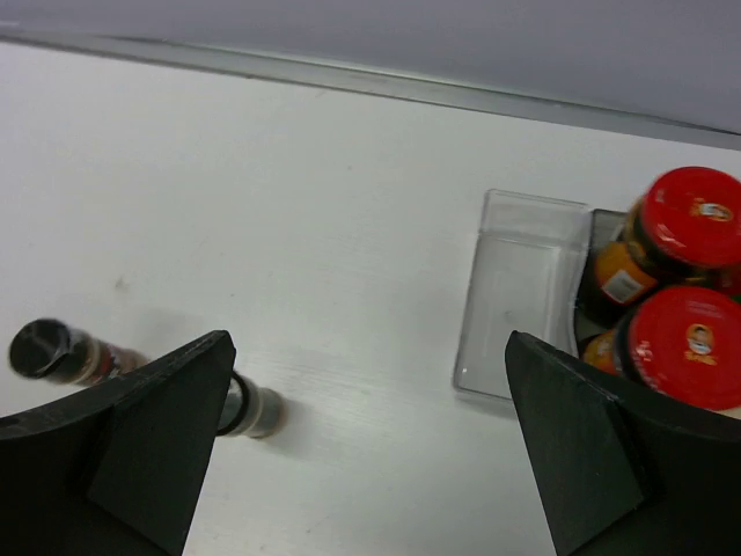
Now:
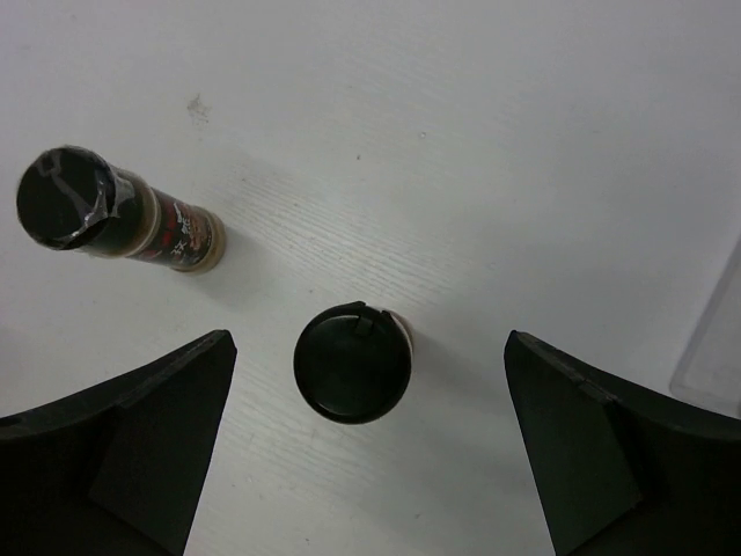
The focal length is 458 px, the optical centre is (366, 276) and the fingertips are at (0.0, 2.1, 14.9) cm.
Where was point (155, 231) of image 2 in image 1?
[96, 362]
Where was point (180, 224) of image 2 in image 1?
[112, 357]
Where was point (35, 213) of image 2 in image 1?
[21, 360]
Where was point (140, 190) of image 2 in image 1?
[86, 338]
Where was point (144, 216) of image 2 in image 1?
[88, 353]
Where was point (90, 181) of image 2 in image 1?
[55, 334]
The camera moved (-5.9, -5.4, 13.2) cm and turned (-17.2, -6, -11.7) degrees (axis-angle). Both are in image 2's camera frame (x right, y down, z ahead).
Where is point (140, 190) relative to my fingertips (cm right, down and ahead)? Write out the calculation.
In image 1: (86, 338)
Lens distortion: small
With the camera's turn undone = (86, 338) rotated by (17.2, 6, 11.7) degrees = (150, 149)
Disparity in y = 149 - 190 = -41 px
Pixels from centre = 149 - 276 = -127 px
Depth = (focal length * move down - pixels from centre * move ahead) / disparity = (458 * (-5.4) - (-127) * 13.2) / (-41) = (-2473.2 - (-1676.4)) / (-41) = -796.8 / (-41) = 19.4 cm
Right of the camera = (x - centre x) * depth / focal length = (140 - 366) * 19.4 / 458 = -9.6 cm
Down from the camera = (y - centre y) * depth / focal length = (190 - 276) * 19.4 / 458 = -3.6 cm
From the fingertips = (right, down, depth) - fingertips = (-9.6, -3.6, 19.4) - (0.0, 2.1, 14.9) = (-9.6, -5.7, 4.5) cm
Between the fingers? no
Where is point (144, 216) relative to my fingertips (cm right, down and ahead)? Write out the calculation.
In image 1: (88, 353)
Lens distortion: small
With the camera's turn undone = (88, 353) rotated by (17.2, 6, 11.7) degrees = (151, 164)
Disparity in y = 164 - 216 = -52 px
Pixels from centre = 164 - 276 = -112 px
Depth = (focal length * move down - pixels from centre * move ahead) / disparity = (458 * (-5.4) - (-112) * 13.2) / (-52) = (-2473.2 - (-1478.4)) / (-52) = -994.8 / (-52) = 19.1 cm
Right of the camera = (x - centre x) * depth / focal length = (144 - 366) * 19.1 / 458 = -9.3 cm
Down from the camera = (y - centre y) * depth / focal length = (216 - 276) * 19.1 / 458 = -2.5 cm
From the fingertips = (right, down, depth) - fingertips = (-9.3, -2.5, 19.1) - (0.0, 2.1, 14.9) = (-9.3, -4.6, 4.2) cm
Between the fingers? no
